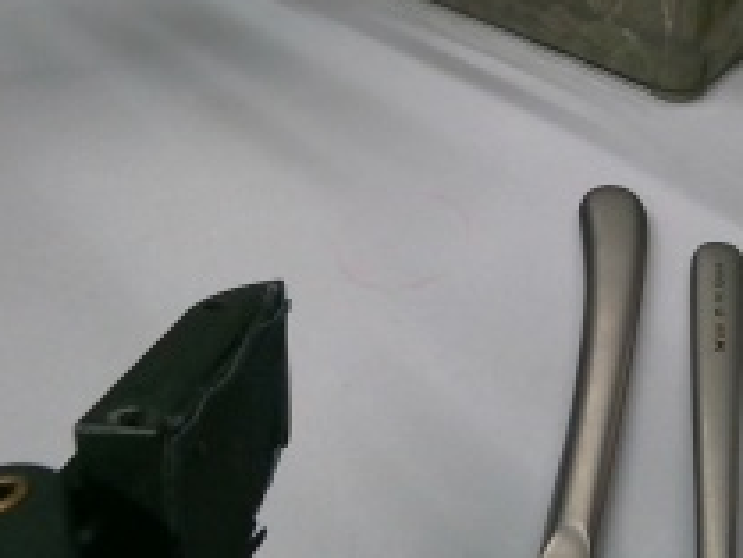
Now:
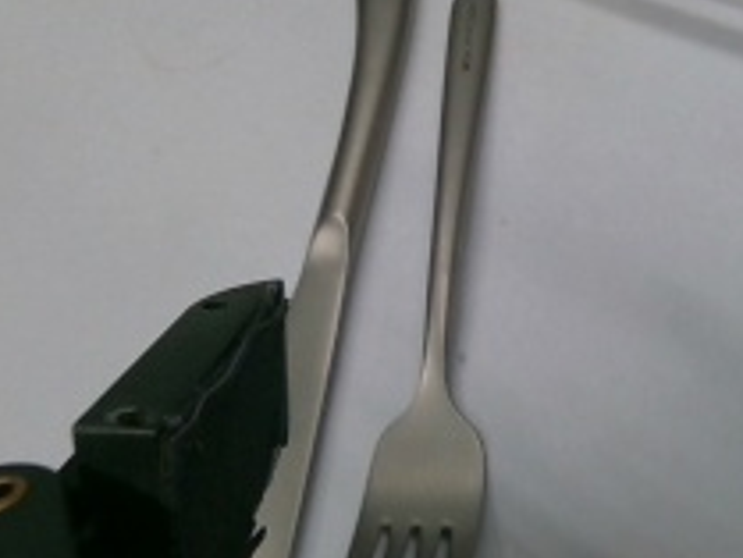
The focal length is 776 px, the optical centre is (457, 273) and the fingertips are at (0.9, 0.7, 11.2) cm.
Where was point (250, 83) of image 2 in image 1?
[460, 319]
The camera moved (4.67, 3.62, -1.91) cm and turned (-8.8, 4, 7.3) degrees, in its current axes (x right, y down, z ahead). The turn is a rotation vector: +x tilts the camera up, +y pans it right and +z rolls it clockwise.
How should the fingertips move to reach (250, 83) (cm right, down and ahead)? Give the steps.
Match in image 1: (460, 319)
Lens distortion: small
Corrected for the turn = (460, 319) rotated by (8.8, -4, -7.3) degrees = (404, 203)
Shift in x = 404 - 250 = 154 px
Pixels from centre = 404 - 457 = -53 px
Depth = (focal length * move right - pixels from centre * move ahead) / shift = (776 * 4.67 - (-53) * (-1.91)) / 154 = (3623.92 - 101.23) / 154 = 3522.69 / 154 = 22.9 cm
Right of the camera = (x - centre x) * depth / focal length = (250 - 457) * 22.9 / 776 = -6.1 cm
Down from the camera = (y - centre y) * depth / focal length = (83 - 273) * 22.9 / 776 = -5.6 cm
Offset = (right, down, depth) - fingertips = (-6.1, -5.6, 22.9) - (0.9, 0.7, 11.2) = (-7.0, -6.3, 11.7) cm
Between the fingers? no
